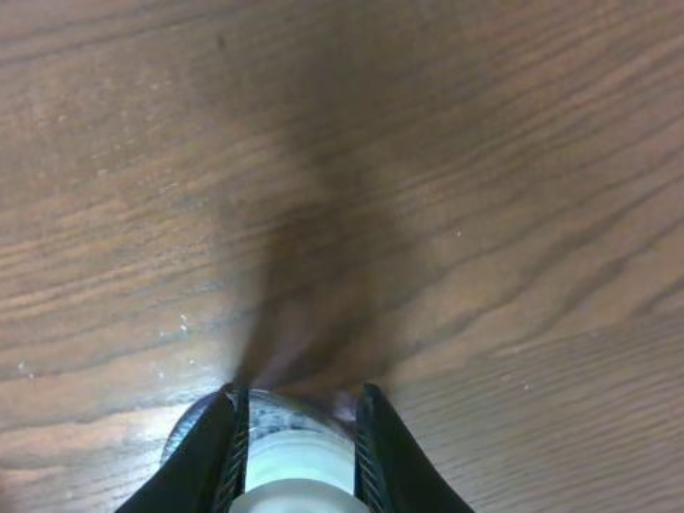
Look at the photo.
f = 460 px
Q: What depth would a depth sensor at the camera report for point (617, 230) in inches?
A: 9.1 inches.
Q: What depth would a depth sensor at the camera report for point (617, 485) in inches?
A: 9.3 inches.
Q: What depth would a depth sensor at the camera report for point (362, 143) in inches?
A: 8.7 inches.
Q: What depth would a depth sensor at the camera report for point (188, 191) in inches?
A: 8.4 inches.
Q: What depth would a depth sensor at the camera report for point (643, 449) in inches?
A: 9.3 inches.
